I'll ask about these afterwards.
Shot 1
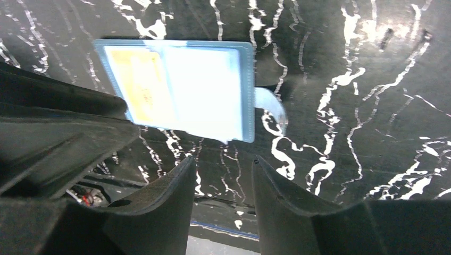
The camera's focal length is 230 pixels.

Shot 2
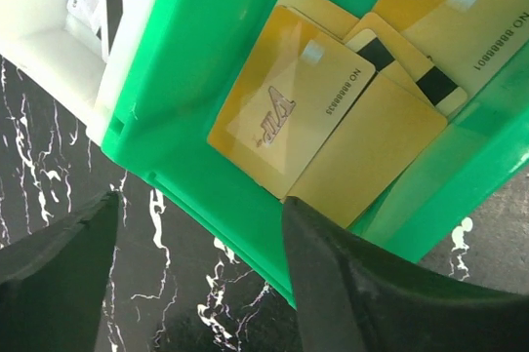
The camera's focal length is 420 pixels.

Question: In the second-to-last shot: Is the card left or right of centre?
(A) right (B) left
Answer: B

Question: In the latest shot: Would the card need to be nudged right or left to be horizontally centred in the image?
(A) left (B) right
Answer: A

